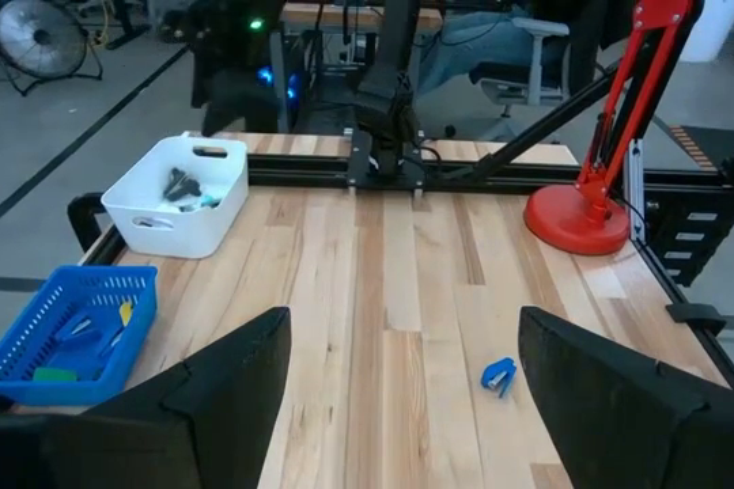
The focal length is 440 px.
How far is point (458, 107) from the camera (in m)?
2.749
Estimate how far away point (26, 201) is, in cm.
209.2
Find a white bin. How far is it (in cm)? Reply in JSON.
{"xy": [163, 231], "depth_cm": 55.9}
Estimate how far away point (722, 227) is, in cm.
74.2
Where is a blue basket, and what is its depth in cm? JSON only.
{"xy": [84, 291], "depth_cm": 50.0}
